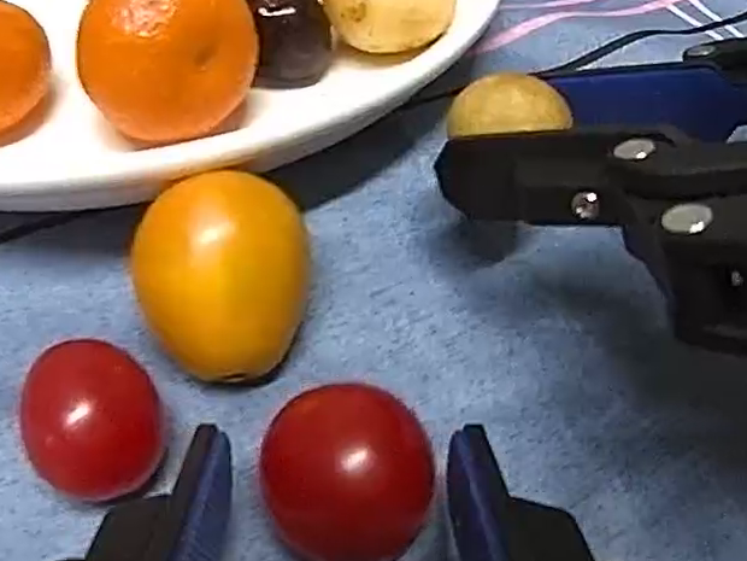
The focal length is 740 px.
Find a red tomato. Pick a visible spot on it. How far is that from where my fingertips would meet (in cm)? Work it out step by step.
Where the fingertips would meet: at (334, 447), depth ≈ 13.1 cm
Red tomato: at (347, 477), depth ≈ 11.5 cm
Ahead = object depth - fingertip depth = 11.5 - 13.1 = -1.6 cm
Right of the fingertips ≈ 0.2 cm
Down from the fingertips ≈ 0.1 cm
Straight-line distance = √(ahead² + right² + down²) = √((-1.6)² + 0.2² + 0.1²) = 1.6 cm
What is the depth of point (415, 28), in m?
0.199
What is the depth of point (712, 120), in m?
0.144
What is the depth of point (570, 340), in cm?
16.3
